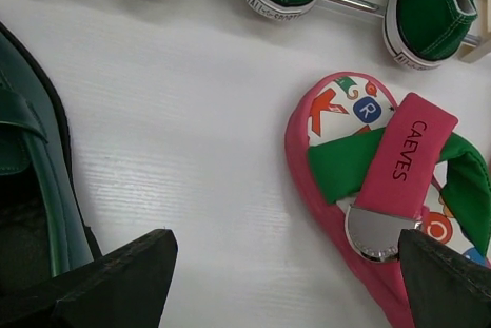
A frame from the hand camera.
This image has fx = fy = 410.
**Question:** In top-left-origin pixel coordinates, is the y of the flip-flop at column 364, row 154 minus the y of the green sneaker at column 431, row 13 positive or negative?
A) negative B) positive
**Answer:** B)

**Question:** Which way should the flip-flop be pushed to move it toward the middle of the photo, left or right?
A) right B) left
**Answer:** B)

**Question:** Someone directly in front of the camera, looking back at it, wants to face the flip-flop. Should they turn right or left?
A) right B) left
**Answer:** B)

**Question:** Which side should I shove the green sneaker from, right or left, so it slides out of the frame across the closer side edge?
A) left B) right
**Answer:** A)

